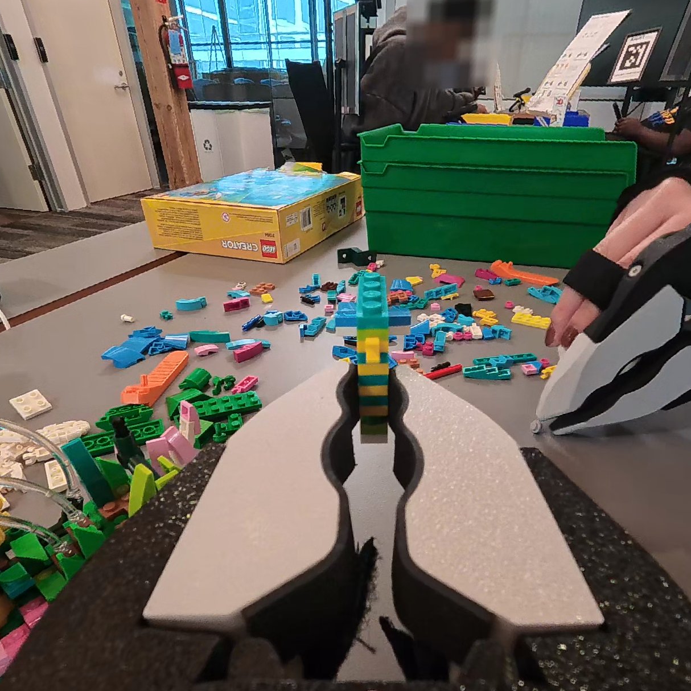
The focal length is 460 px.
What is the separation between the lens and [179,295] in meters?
0.476

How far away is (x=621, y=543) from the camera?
6.9 centimetres

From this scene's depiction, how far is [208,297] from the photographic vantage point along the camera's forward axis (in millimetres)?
470

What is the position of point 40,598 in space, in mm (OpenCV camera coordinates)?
(-112, 95, 165)

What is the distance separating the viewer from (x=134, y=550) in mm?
71

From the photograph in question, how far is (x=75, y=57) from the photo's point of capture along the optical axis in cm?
427.8

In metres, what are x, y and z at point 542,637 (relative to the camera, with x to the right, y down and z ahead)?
(0.027, 0.040, 0.056)

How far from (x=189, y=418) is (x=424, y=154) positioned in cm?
41.5

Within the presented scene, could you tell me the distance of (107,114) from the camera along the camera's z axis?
4615mm

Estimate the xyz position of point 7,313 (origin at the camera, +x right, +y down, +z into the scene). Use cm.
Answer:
(-30.5, -2.4, 44.3)

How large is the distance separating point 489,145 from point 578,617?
1.672ft

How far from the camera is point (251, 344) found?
0.358 meters

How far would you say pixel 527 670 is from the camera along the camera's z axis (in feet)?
0.176

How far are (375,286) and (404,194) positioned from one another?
444mm

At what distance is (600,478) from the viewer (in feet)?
0.744
